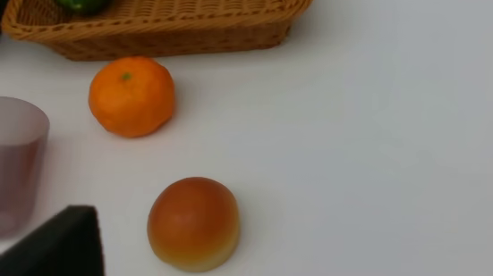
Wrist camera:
* **tool tip to the red-orange fruit at (x=194, y=223) (inches):** 10.4
* **depth of the cup at (x=18, y=158) (inches):** 16.8
* **TCP to the tan basket at (x=162, y=33) along tool axis (inches):** 15.2
